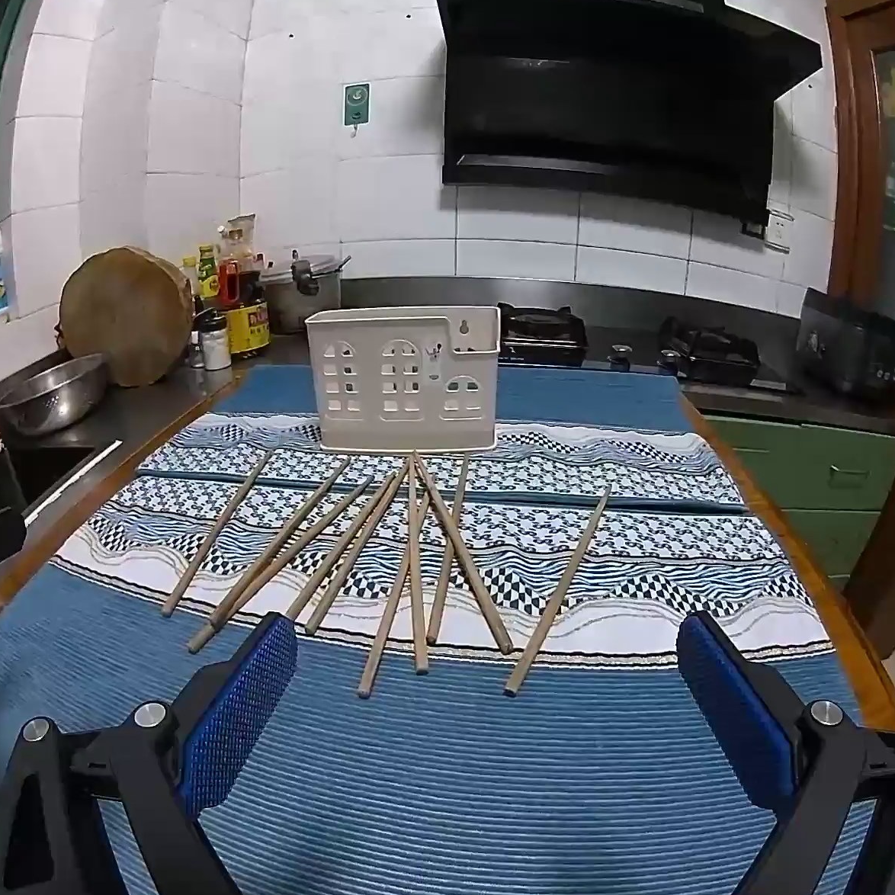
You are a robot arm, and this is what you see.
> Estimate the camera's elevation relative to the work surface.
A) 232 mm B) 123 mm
A
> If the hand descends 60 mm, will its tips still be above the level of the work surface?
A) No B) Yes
B
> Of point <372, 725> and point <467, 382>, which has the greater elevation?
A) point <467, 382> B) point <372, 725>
A
